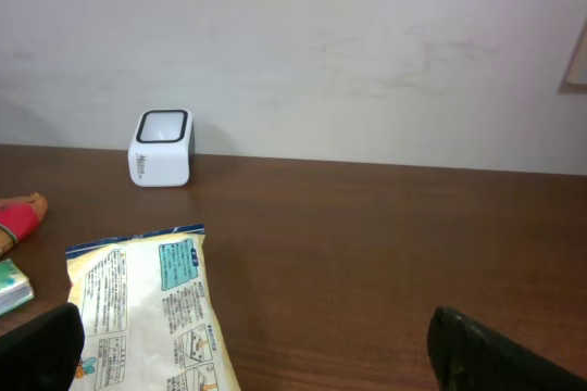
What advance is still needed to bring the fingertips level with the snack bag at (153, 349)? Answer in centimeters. 11.2 cm from the fingertips.
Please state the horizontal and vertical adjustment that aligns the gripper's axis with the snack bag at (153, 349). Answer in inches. The alignment correction needed for the snack bag at (153, 349) in gripper coordinates is 2.9 in to the left and 5.4 in down.
